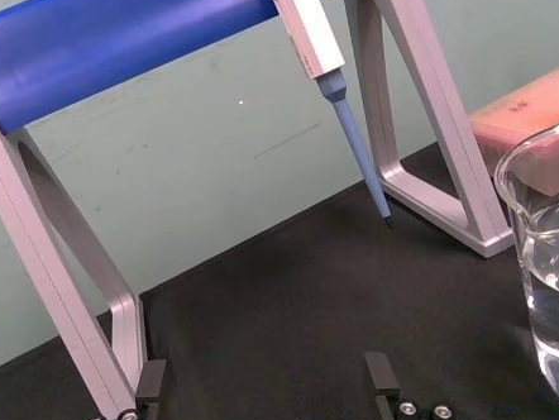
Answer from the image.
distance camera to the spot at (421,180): 41.0 cm.
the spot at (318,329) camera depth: 32.2 cm.
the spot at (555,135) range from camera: 23.3 cm.
